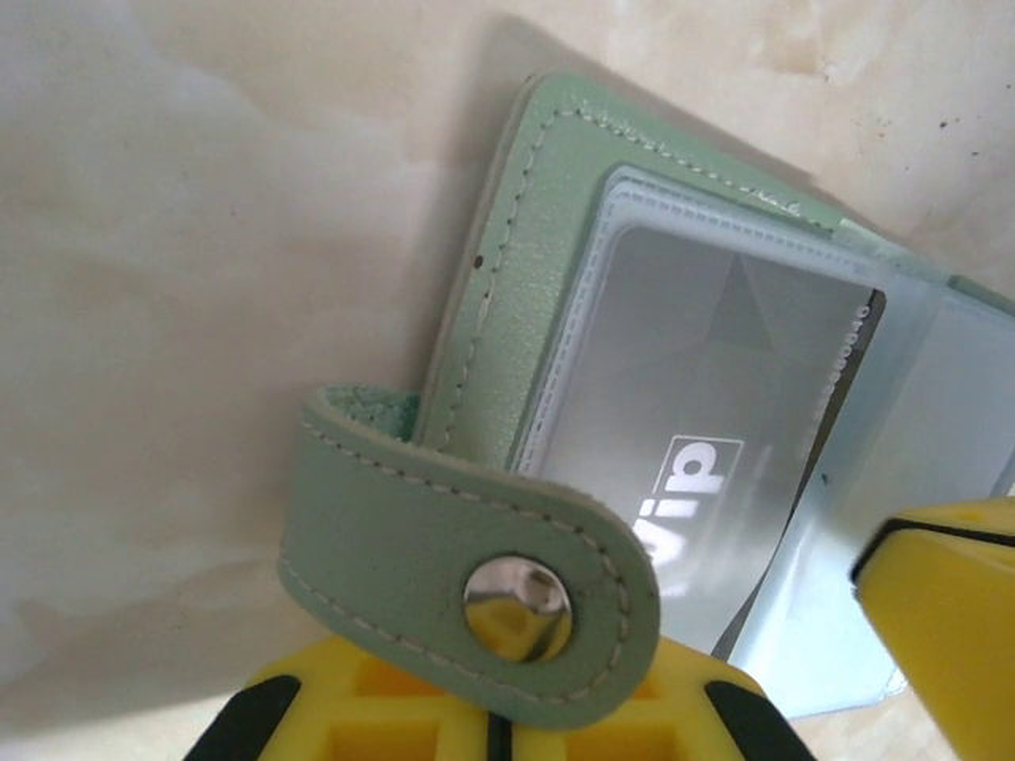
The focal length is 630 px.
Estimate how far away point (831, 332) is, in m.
0.11
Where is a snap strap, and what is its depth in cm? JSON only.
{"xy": [430, 541], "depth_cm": 5.7}
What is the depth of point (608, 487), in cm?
9.6
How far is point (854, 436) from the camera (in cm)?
12.4
